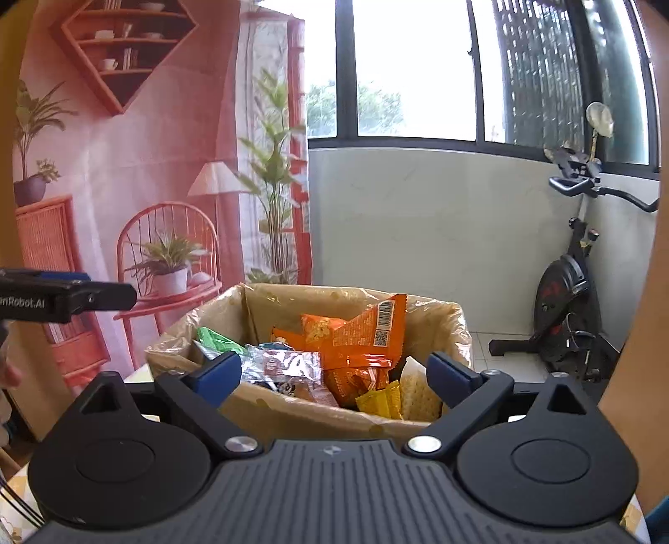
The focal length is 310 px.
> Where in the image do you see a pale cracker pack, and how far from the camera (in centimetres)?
(418, 391), 28.3 cm
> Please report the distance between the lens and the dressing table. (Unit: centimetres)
Dressing table not found
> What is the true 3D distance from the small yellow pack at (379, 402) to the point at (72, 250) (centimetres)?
Roughly 101.4 cm
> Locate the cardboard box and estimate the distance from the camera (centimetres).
(293, 412), 21.4 cm
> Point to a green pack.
(215, 337)
